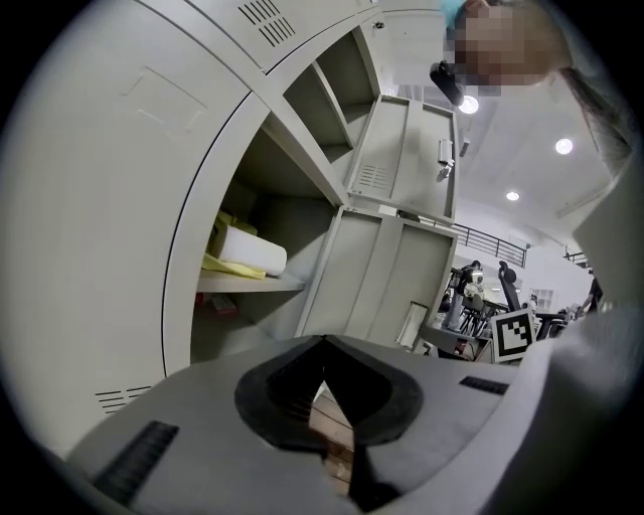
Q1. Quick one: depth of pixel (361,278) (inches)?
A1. 12.8

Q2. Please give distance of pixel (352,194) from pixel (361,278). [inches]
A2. 7.6

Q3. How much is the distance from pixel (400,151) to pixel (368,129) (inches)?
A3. 4.6

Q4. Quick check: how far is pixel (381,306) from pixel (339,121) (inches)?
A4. 18.6

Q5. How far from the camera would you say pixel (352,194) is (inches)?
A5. 13.3

